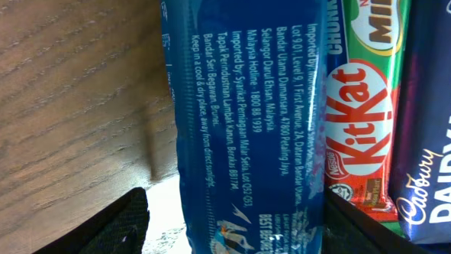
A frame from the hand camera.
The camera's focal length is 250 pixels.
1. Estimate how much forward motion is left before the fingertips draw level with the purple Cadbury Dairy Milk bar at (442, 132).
~0.006 metres.
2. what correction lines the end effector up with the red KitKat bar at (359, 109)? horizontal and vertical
Right by 0.044 metres, then up by 0.039 metres.
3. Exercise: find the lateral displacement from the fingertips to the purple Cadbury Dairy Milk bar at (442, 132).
Right by 0.077 metres.
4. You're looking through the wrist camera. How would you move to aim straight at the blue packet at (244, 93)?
Right by 0.005 metres, then up by 0.051 metres.
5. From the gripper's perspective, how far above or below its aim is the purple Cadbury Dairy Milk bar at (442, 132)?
Up by 0.029 metres.
